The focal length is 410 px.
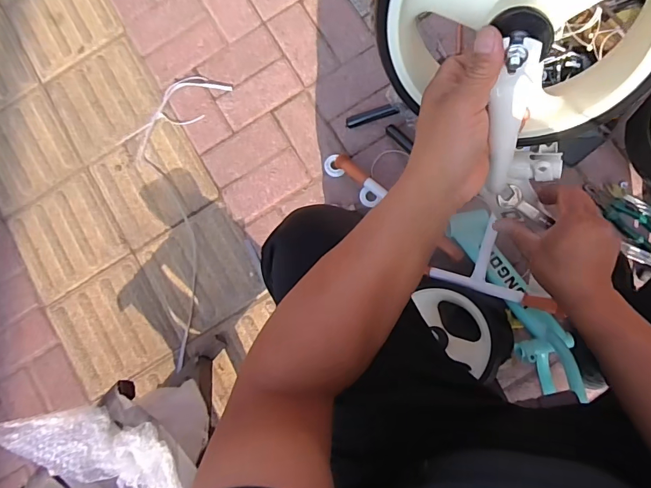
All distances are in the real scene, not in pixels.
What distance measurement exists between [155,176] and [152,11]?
0.41 meters

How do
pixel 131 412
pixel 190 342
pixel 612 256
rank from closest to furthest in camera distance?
pixel 612 256 → pixel 131 412 → pixel 190 342

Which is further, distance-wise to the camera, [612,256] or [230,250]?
[230,250]

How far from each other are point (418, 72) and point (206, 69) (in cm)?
76.9

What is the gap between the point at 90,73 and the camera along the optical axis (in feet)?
3.42

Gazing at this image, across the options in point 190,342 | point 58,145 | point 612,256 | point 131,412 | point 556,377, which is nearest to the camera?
point 612,256

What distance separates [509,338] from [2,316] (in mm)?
1118

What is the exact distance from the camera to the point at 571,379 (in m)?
0.68

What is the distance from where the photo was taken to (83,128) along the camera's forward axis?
102.4 centimetres

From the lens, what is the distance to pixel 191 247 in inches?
37.64

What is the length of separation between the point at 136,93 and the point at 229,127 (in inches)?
9.50

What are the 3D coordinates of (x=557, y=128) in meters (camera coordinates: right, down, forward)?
(0.217, -0.107, 0.362)

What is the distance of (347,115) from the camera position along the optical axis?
3.085 ft

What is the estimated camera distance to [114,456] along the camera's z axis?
24.20 inches

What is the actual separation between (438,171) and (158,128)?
867 mm

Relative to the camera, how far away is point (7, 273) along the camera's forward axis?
1.03 metres

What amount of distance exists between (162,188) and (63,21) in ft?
1.57

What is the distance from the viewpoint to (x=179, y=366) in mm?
939

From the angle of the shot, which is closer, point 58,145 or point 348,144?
point 348,144

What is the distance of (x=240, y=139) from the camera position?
0.97 m

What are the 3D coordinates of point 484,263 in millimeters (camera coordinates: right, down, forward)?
(322, 38, 795)

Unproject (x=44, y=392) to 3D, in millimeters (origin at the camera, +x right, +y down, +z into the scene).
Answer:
(-621, 332, 979)

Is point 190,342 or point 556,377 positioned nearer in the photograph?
point 556,377
